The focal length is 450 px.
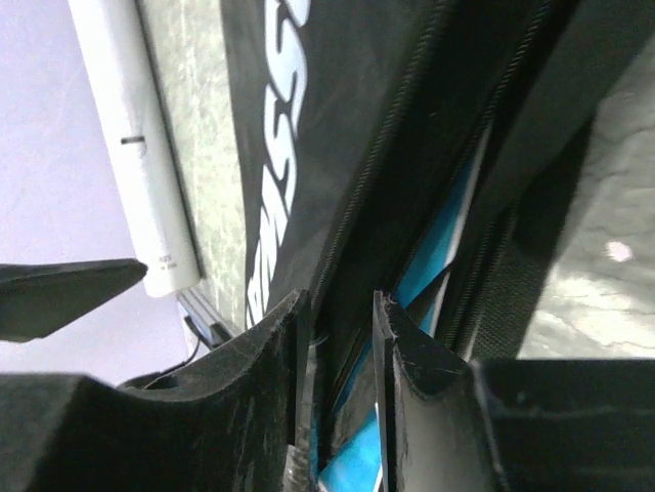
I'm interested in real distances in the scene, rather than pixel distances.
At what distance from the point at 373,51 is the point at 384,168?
0.035 m

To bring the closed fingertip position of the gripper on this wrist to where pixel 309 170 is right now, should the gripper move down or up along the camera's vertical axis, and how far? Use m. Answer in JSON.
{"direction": "up", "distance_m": 0.049}

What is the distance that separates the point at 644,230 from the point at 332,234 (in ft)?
0.331

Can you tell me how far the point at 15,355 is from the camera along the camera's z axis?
0.645m

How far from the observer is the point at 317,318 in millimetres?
197

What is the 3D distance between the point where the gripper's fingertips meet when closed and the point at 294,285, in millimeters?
76

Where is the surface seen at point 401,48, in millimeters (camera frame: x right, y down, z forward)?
(20, -53, 119)

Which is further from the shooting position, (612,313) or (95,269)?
(95,269)

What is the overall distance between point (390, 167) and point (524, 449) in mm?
119

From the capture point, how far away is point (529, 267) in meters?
0.157

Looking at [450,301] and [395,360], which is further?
[450,301]

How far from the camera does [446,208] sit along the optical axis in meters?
0.164

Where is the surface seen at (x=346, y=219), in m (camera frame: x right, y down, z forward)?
(0.007, -0.009, 0.157)

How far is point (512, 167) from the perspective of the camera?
0.143 m

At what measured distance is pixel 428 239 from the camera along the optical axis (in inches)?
6.85

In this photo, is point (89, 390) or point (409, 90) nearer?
point (89, 390)

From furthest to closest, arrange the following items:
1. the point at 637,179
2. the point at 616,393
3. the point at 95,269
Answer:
1. the point at 95,269
2. the point at 637,179
3. the point at 616,393

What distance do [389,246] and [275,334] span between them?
0.079 meters

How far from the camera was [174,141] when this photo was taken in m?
0.529

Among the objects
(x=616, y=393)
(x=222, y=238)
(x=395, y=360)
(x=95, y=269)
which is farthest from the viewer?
(x=222, y=238)

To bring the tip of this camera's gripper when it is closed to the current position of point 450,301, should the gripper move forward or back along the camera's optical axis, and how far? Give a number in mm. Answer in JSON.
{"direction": "forward", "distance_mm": 39}

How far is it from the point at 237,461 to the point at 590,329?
0.128 m

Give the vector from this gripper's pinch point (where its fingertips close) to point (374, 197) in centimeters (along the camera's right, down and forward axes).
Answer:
(1.1, -3.5, 0.1)

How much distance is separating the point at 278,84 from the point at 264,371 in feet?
0.496

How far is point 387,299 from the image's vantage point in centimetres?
13.0

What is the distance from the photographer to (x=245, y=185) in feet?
0.955

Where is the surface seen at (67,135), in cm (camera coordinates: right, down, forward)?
(-33.8, -14.3, 60.0)
